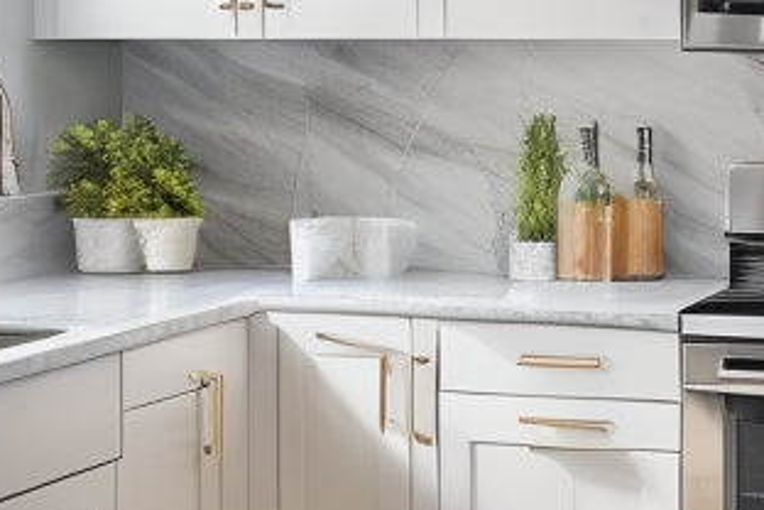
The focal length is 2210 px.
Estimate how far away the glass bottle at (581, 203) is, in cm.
438.7
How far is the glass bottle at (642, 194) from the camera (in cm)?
444.1
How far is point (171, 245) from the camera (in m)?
4.586
